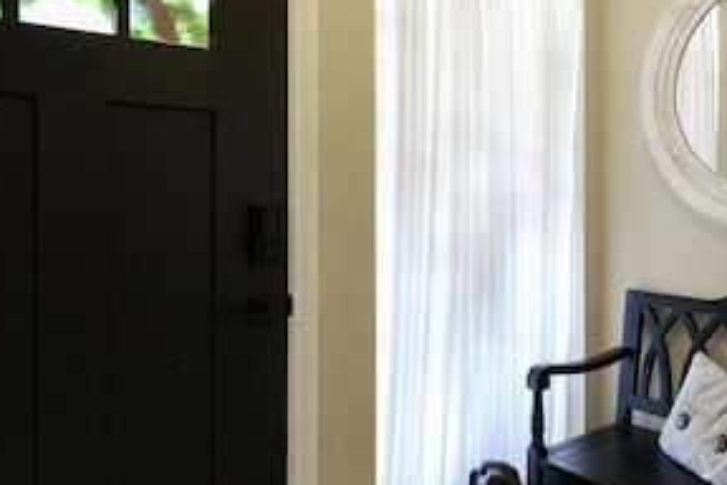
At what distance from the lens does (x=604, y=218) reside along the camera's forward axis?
2.39m

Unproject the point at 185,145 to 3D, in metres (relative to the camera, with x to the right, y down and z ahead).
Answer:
(-0.39, -0.23, 1.58)

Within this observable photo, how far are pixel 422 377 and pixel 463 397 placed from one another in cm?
19

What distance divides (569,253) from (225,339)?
130 centimetres

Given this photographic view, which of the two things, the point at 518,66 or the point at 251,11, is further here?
the point at 518,66

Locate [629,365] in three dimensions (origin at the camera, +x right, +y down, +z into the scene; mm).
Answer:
(913, 415, 2190)

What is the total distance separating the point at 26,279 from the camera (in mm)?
1440

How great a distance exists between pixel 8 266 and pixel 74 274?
12 cm

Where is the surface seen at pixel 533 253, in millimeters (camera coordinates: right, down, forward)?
(610, 38, 2292)

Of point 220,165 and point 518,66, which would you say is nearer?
point 220,165

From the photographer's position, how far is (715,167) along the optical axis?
1975mm

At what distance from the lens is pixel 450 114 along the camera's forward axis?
2.07m

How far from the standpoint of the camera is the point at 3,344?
4.69 feet

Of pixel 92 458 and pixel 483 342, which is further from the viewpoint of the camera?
pixel 483 342

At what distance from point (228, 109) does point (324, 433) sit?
2.87ft

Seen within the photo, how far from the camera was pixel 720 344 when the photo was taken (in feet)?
6.54

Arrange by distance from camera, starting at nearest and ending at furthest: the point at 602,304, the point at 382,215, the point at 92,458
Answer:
the point at 92,458
the point at 382,215
the point at 602,304

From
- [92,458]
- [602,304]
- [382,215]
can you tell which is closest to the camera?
[92,458]

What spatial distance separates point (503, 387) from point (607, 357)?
368 mm

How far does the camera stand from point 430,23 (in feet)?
6.55

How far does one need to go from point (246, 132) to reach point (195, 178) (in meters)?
0.16

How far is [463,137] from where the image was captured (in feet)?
6.89

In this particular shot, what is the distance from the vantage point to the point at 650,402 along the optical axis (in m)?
2.10
